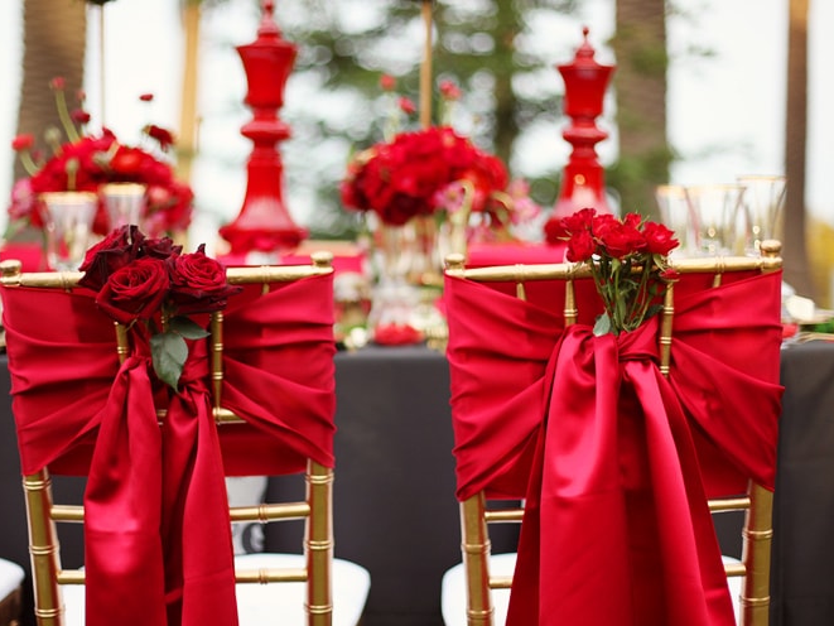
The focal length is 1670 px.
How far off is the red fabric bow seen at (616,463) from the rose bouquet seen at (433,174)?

0.95 m

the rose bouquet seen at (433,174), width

0.33 m

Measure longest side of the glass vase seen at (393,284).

0.21 m

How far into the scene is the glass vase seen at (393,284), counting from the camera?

2.89 m

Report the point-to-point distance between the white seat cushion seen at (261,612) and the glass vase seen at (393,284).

0.79 m

